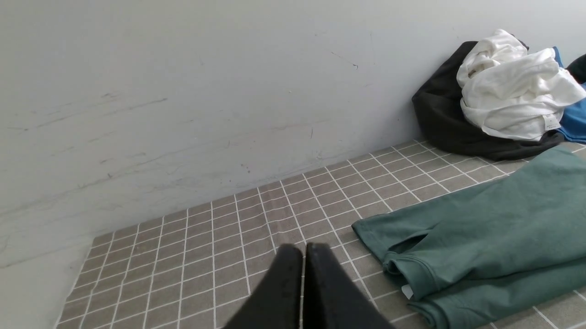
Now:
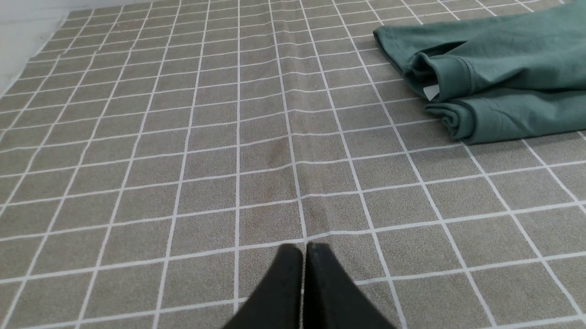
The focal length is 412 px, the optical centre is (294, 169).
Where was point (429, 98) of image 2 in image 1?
[407, 297]
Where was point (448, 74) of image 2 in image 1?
[416, 280]
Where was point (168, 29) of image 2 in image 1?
[181, 244]
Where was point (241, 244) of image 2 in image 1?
out of view
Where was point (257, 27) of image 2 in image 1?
[255, 230]
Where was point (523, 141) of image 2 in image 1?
[491, 325]
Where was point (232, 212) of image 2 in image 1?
out of view
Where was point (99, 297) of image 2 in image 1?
out of view
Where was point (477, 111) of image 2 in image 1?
[446, 312]
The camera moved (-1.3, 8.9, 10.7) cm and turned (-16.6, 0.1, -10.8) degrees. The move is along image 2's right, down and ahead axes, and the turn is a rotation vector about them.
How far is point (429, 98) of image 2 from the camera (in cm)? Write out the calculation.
In image 1: (407, 297)
Lens distortion: small
Corrected for the turn = (407, 297) rotated by (16.6, -0.1, 10.8) degrees = (387, 192)
Shift in y = 192 − 98 = 94 px
Pixels from centre = 192 − 169 = 23 px
Depth = (focal length × move down − pixels from centre × move ahead) / shift = (412 × 8.9 − 23 × 10.7) / 94 = (3666.8 − 246.1) / 94 = 3420.7 / 94 = 36.4 cm
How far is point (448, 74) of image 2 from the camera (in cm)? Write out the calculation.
In image 1: (416, 280)
Lens distortion: small
Corrected for the turn = (416, 280) rotated by (16.6, -0.1, 10.8) degrees = (399, 178)
Shift in y = 178 − 74 = 104 px
Pixels from centre = 178 − 169 = 9 px
Depth = (focal length × move down − pixels from centre × move ahead) / shift = (412 × 8.9 − 9 × 10.7) / 104 = (3666.8 − 96.3) / 104 = 3570.5 / 104 = 34.3 cm
